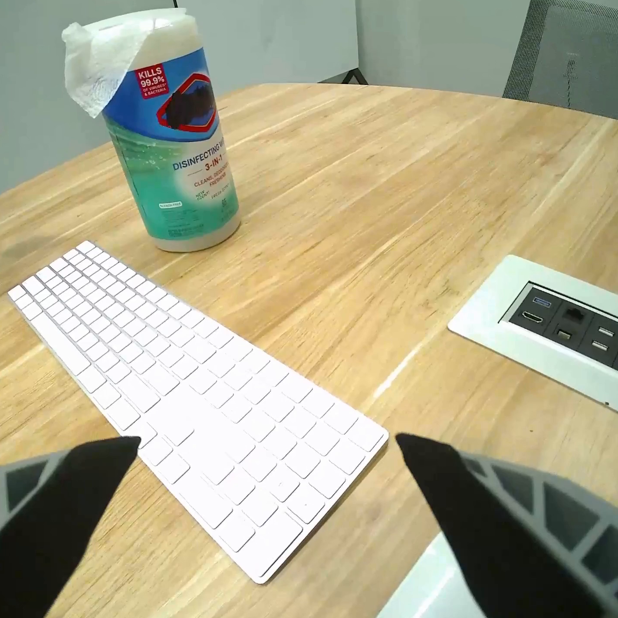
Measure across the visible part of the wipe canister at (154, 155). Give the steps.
Physical size ≈ 21.8 cm
Endpoints: (122, 15), (177, 251)
Apparent size = sqrt((177 - 122)^2 + (251 - 15)^2) = 242 px
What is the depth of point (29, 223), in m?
0.592
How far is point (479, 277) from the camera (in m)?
0.354
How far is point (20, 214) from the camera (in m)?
0.627
